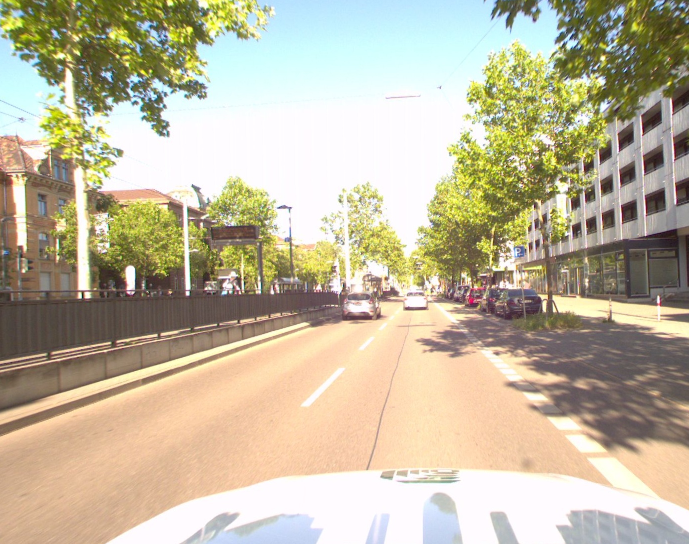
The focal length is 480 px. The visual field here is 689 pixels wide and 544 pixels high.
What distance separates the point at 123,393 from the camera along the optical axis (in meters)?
7.40

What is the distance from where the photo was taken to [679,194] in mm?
28802

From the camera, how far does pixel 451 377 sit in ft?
25.3

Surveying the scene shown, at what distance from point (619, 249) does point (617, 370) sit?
2683 centimetres

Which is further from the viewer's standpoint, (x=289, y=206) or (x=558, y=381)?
(x=289, y=206)

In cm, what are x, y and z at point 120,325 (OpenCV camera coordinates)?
(-379, 93, 904)

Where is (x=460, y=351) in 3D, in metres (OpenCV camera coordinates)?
(2.78, 1.86, 11.05)

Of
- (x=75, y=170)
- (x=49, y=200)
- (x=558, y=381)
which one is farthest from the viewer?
(x=49, y=200)

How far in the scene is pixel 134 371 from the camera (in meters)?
8.58

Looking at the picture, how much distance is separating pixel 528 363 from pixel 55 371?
7707 millimetres

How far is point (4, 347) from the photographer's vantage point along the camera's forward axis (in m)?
6.72

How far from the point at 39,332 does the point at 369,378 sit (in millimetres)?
4674

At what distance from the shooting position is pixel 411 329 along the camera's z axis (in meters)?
17.5

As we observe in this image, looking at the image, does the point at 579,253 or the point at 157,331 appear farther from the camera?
the point at 579,253

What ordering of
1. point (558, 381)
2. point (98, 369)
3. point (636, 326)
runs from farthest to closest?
point (636, 326) > point (98, 369) > point (558, 381)

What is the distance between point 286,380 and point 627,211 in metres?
38.1

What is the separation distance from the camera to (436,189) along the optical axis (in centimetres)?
4047

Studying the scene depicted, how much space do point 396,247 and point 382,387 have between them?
4019cm

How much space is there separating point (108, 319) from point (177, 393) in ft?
7.82

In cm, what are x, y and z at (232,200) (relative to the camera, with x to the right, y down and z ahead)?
(-999, -651, 4735)

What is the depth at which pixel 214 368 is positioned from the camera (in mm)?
9402

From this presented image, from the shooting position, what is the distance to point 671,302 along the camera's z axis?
2600 cm
